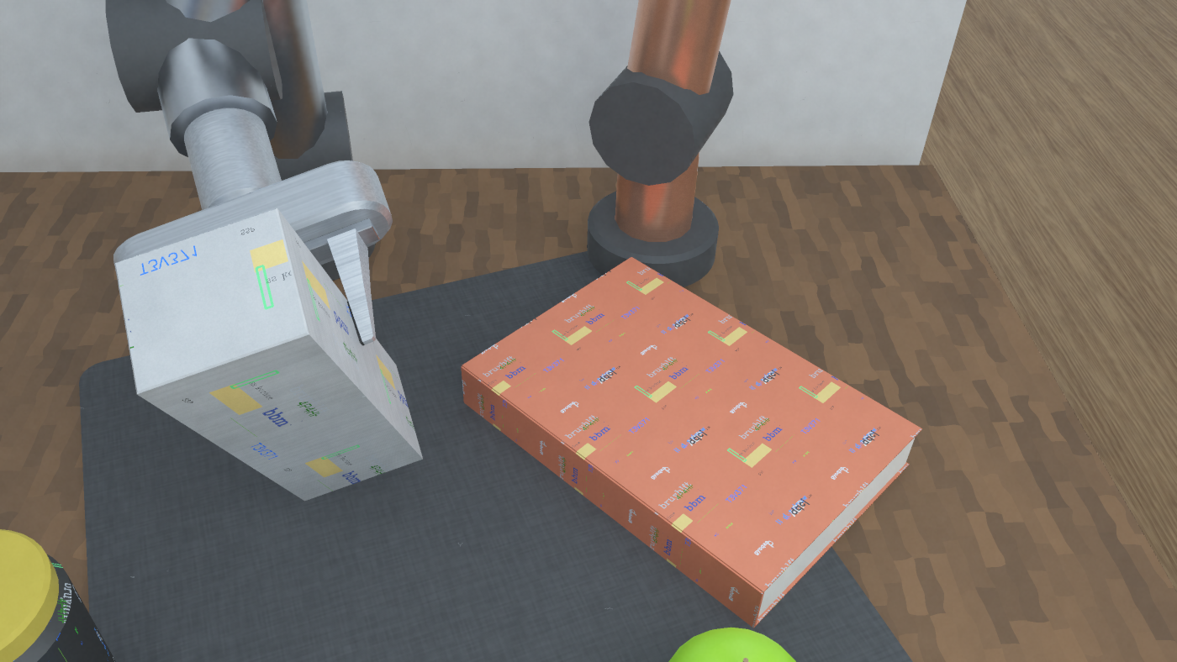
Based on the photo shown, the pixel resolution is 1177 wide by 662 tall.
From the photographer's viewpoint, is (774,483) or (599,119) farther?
(599,119)

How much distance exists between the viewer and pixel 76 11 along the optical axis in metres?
0.843

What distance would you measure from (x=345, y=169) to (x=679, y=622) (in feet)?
1.021

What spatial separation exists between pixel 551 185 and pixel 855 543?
16.93 inches

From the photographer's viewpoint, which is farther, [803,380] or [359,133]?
[359,133]

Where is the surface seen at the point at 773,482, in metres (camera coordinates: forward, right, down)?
(0.593, 0.110, 0.090)

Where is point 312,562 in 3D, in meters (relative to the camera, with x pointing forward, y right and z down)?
(0.585, -0.162, 0.136)

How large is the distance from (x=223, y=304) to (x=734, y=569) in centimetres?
30.2

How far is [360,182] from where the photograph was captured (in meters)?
0.534

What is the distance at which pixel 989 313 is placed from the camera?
2.535 ft

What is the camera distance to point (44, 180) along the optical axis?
875 mm

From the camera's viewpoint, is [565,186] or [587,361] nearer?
[587,361]

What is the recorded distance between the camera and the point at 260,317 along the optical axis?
0.417m

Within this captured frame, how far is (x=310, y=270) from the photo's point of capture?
462 millimetres

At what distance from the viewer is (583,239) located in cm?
83.1

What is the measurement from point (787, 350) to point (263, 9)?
39.5cm

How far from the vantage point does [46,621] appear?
447 mm
